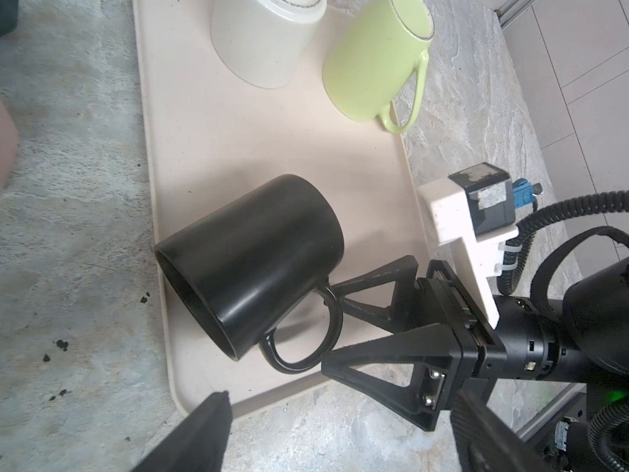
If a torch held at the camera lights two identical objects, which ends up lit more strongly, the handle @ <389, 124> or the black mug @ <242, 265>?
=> the black mug
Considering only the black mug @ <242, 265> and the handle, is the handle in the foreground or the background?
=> the background
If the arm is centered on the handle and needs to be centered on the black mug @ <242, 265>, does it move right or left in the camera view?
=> left
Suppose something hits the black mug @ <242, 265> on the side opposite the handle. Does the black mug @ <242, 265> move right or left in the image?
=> right
